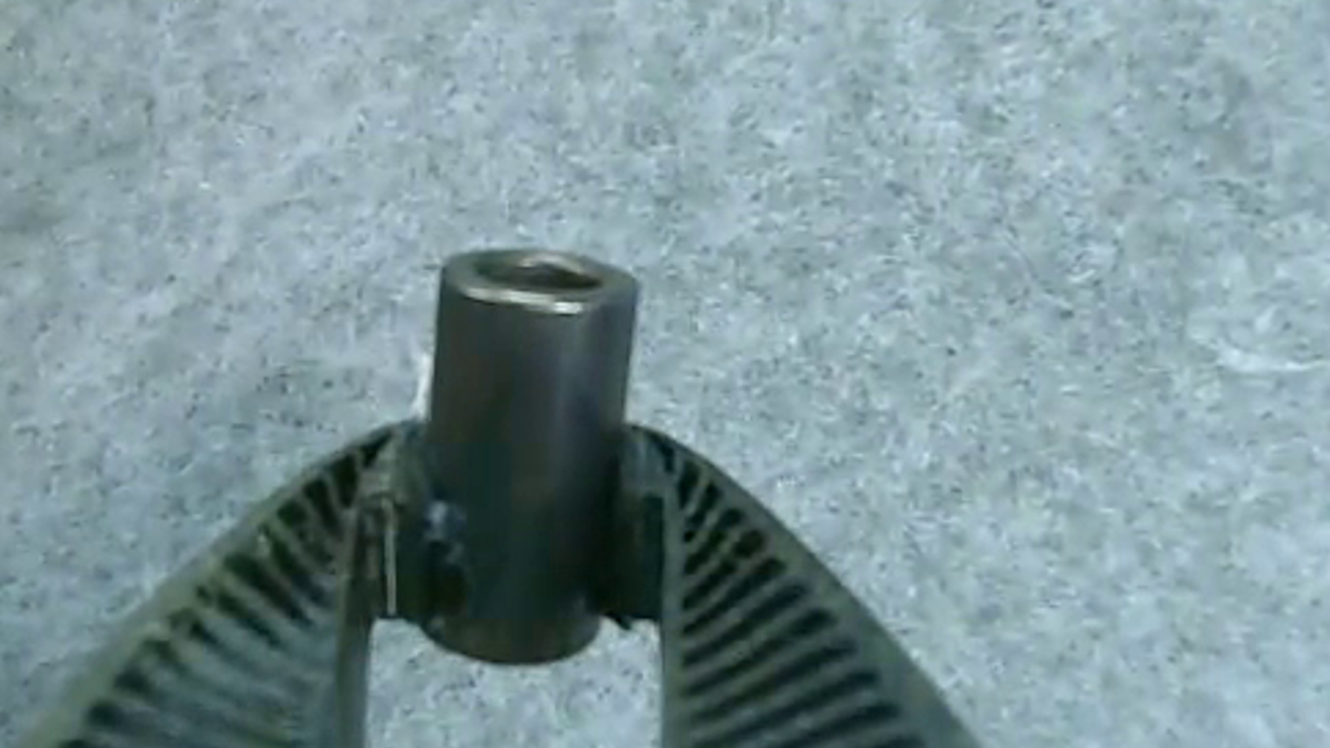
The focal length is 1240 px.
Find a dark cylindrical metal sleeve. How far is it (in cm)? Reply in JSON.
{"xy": [534, 345], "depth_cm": 11.4}
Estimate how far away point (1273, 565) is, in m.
0.186
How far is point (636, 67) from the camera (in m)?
0.225
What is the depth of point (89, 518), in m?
0.213
